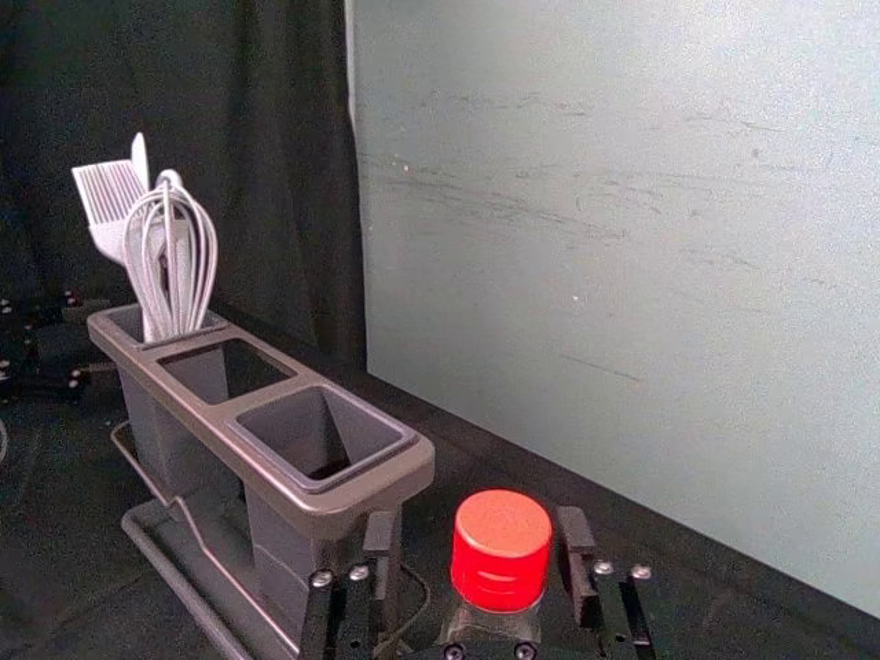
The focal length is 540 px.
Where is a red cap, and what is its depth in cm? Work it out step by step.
Location: (502, 535)
Edges: (495, 611), (506, 491)
Span in the image = sqrt((506 - 495)^2 + (611 - 491)^2) = 121 px
Physical span: about 3.5 cm
Distance = focal length * physical span / span in the image = 540 * 3.5 / 121 = 15.6 cm
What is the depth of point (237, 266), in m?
0.944
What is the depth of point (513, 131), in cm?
74.6
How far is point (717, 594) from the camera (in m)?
0.353
